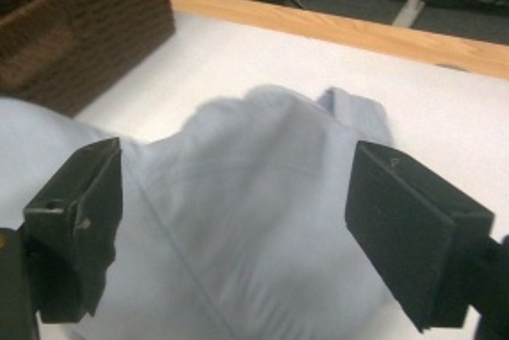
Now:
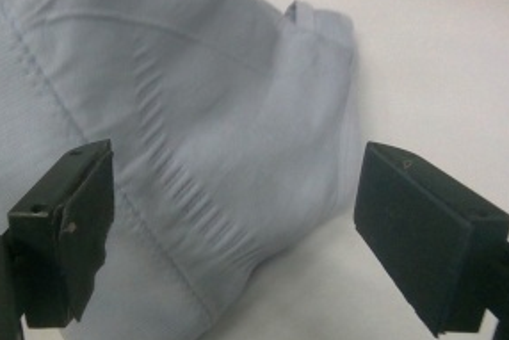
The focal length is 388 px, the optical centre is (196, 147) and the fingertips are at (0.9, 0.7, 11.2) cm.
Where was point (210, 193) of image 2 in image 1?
[269, 286]
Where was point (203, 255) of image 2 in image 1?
[262, 335]
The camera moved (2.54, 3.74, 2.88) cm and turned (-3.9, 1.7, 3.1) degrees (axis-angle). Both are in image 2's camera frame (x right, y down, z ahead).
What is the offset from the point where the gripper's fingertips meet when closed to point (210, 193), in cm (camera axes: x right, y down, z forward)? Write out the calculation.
Match in image 1: (269, 286)
Lens distortion: small
Corrected for the turn = (269, 286) rotated by (3.9, -1.7, -3.1) degrees = (262, 253)
Parallax in y = 253 − 193 = 60 px
Pixels from centre = 253 − 147 = 106 px
Depth = (focal length × move down − pixels from centre × move ahead) / parallax = (388 × 3.74 − 106 × 2.88) / 60 = (1451.12 − 305.28) / 60 = 1145.84 / 60 = 19.1 cm
Right of the camera = (x − centre x) × depth / focal length = (210 − 196) × 19.1 / 388 = 0.7 cm
Down from the camera = (y − centre y) × depth / focal length = (193 − 147) × 19.1 / 388 = 2.3 cm
Offset = (right, down, depth) − fingertips = (0.7, 2.3, 19.1) − (0.9, 0.7, 11.2) = (-0.2, 1.6, 7.9) cm
Between the fingers? no
